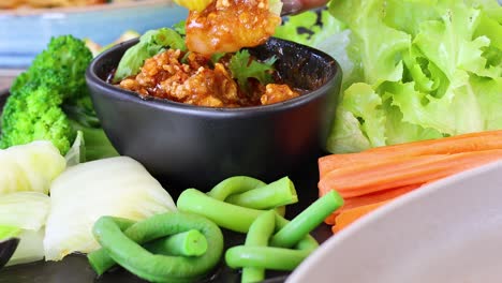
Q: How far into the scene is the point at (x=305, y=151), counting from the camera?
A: I'd say 16.2 in.
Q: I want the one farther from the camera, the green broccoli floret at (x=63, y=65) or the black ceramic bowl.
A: The green broccoli floret is the farther one.
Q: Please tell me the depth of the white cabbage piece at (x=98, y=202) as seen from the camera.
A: That's 15.0 in.
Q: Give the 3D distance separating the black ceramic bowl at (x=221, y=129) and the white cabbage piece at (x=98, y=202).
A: Around 2.1 in, point to point.
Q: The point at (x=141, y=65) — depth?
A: Looks like 17.1 in.
